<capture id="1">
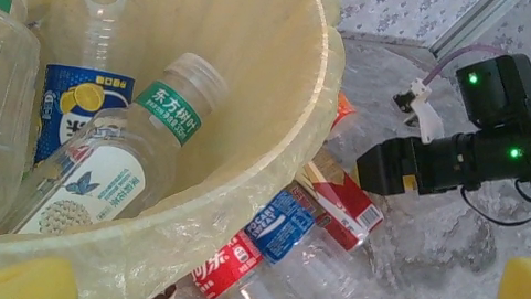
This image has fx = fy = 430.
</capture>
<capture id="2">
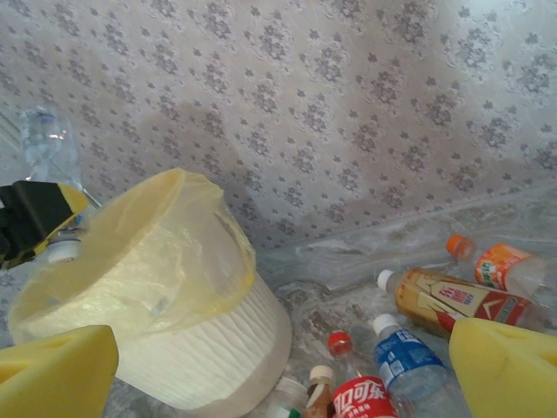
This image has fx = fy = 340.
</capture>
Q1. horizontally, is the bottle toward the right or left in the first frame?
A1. left

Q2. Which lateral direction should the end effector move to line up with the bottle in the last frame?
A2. right

